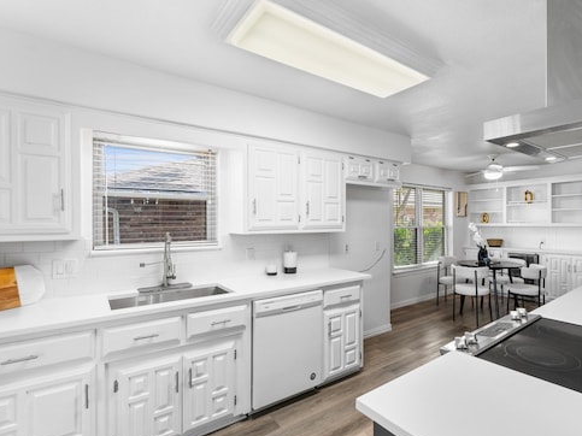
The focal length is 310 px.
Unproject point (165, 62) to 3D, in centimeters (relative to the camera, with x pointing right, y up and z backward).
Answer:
(-85, 108, -231)

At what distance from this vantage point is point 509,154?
4.96 metres

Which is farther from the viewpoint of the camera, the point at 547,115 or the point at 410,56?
the point at 410,56

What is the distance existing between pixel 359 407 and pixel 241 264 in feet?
7.03

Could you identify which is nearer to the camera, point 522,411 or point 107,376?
point 522,411

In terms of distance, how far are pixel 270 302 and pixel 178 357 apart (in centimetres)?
70

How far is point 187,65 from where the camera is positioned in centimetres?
234

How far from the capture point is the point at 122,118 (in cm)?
236

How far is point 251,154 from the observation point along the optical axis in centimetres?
277

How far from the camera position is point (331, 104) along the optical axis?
2934 millimetres

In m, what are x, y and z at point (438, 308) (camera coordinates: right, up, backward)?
(2.50, -1.55, -5.00)

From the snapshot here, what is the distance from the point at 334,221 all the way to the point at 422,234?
318cm

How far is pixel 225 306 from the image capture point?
2.25 metres

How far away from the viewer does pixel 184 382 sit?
2.09 meters

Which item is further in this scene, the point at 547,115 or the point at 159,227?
the point at 159,227

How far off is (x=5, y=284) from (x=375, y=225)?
11.5 ft

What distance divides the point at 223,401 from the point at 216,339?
0.45m

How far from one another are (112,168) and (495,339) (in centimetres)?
281

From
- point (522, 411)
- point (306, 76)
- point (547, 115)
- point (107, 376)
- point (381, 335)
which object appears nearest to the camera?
point (522, 411)

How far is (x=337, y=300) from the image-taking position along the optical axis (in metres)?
2.79

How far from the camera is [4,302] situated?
194 cm

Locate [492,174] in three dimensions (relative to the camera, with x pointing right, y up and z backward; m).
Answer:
(3.18, 0.69, -4.62)

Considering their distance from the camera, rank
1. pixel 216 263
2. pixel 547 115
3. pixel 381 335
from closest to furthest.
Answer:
pixel 547 115, pixel 216 263, pixel 381 335
